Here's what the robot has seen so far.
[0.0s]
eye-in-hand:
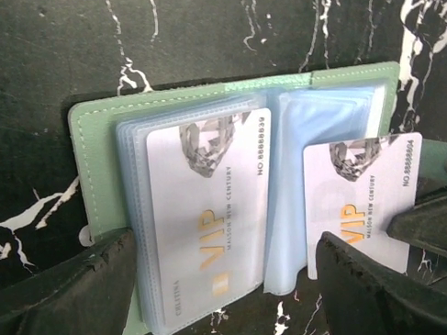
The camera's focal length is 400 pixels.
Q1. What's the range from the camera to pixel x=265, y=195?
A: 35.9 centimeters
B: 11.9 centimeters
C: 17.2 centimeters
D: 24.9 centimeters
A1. C: 17.2 centimeters

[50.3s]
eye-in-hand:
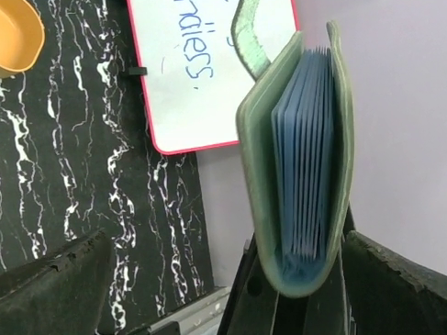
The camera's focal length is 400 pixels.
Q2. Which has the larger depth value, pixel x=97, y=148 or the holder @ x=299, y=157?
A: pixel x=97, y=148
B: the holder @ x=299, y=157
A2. A: pixel x=97, y=148

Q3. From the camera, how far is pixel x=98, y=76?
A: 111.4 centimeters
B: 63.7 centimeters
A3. B: 63.7 centimeters

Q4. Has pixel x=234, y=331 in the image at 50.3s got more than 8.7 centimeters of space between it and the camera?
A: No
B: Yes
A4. B: Yes

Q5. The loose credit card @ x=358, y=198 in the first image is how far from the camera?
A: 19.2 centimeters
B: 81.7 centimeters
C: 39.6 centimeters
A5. A: 19.2 centimeters

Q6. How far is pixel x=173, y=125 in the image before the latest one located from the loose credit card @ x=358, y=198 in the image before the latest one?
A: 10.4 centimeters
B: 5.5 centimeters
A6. A: 10.4 centimeters

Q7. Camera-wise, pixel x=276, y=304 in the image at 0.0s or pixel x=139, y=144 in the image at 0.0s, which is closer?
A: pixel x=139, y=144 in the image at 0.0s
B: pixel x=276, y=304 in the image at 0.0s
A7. A: pixel x=139, y=144 in the image at 0.0s

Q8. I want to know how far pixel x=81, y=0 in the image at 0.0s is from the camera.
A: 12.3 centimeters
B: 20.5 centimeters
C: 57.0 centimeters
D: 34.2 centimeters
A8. A: 12.3 centimeters

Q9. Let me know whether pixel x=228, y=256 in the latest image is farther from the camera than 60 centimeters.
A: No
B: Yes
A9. B: Yes

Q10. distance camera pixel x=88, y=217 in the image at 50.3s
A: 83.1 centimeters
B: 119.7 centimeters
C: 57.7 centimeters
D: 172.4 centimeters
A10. C: 57.7 centimeters

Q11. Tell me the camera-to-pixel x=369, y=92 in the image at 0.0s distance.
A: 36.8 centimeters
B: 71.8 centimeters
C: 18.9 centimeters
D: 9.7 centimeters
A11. C: 18.9 centimeters

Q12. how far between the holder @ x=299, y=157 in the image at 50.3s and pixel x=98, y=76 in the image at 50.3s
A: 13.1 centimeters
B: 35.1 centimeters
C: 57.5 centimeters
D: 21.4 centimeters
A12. C: 57.5 centimeters

